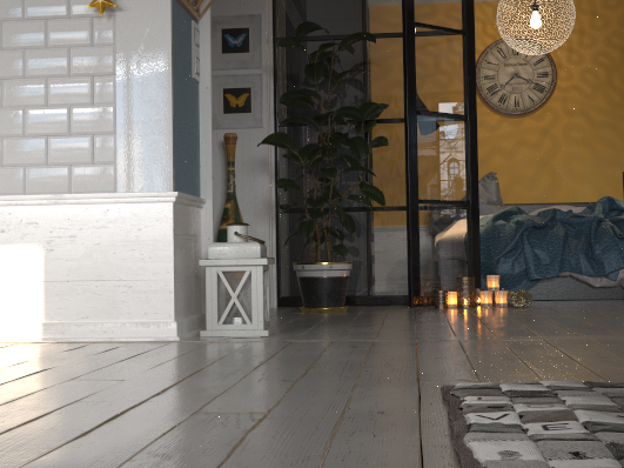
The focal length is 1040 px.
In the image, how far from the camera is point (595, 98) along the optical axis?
9.36 metres

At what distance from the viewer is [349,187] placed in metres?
6.89

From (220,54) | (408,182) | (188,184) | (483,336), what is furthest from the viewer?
(220,54)

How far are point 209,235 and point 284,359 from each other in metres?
1.46

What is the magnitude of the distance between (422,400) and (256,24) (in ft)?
15.9

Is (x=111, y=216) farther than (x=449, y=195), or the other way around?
(x=449, y=195)

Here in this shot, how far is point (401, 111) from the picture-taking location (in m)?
6.87

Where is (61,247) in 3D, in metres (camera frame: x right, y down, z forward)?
(-1.02, 0.05, 4.20)

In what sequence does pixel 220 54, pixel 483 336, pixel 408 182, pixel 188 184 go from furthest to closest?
pixel 220 54, pixel 408 182, pixel 188 184, pixel 483 336

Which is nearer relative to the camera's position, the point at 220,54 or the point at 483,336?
the point at 483,336

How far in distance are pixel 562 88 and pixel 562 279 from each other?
9.01 ft

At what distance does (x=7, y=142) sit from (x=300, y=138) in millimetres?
2971

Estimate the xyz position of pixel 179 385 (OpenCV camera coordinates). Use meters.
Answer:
(-0.35, 0.39, 2.72)

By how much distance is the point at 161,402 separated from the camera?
2385 mm

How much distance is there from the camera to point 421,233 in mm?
6457

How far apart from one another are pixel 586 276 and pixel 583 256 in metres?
0.14

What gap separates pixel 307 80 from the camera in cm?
693

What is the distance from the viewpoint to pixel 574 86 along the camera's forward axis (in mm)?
9378

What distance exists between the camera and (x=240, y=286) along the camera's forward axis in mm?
4339

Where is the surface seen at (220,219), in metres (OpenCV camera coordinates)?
(-0.60, -0.10, 6.81)

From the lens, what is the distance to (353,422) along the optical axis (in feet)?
6.71

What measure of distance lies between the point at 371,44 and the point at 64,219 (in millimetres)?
3268
